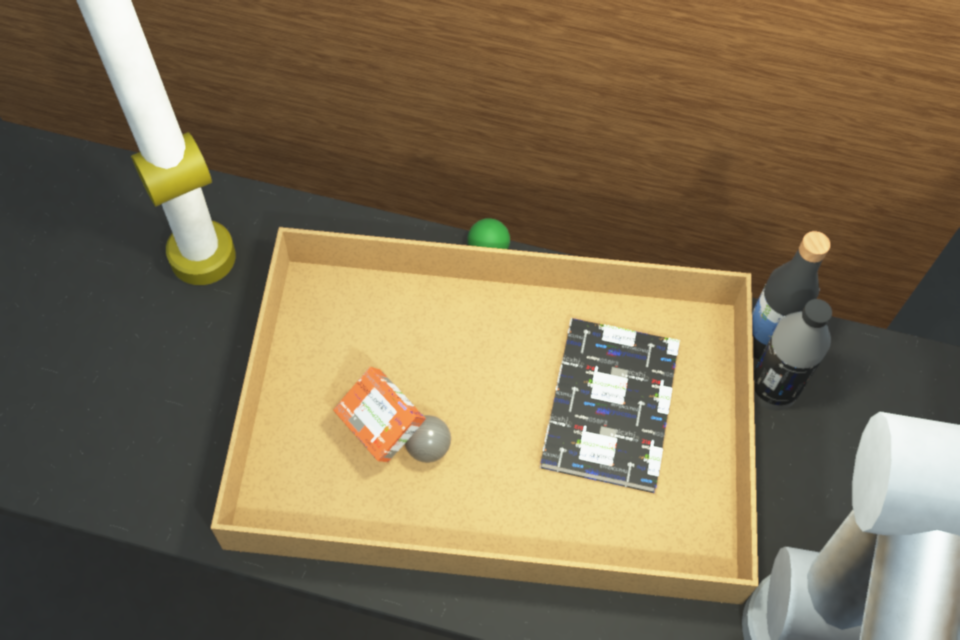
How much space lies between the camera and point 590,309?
57.33 inches

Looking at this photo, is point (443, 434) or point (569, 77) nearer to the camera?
point (443, 434)

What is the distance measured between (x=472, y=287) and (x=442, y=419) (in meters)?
0.194

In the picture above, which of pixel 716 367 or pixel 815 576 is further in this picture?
pixel 716 367

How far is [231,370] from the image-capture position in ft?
4.602

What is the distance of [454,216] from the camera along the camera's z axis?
7.038 feet

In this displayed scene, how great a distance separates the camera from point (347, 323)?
1437 millimetres

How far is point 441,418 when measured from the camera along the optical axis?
54.12 inches

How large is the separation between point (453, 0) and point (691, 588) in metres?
0.920

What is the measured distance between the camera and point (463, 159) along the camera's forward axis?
6.507 ft

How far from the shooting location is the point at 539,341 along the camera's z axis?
143.1cm

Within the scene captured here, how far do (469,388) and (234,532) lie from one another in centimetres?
34.1

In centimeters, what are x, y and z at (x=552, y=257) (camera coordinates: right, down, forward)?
(9.2, -7.9, 140.9)

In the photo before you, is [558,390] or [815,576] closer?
[815,576]

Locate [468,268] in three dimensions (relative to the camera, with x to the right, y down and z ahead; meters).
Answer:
(-0.015, -0.067, 1.450)

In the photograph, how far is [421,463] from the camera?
4.413ft

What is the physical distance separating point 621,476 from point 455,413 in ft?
0.713
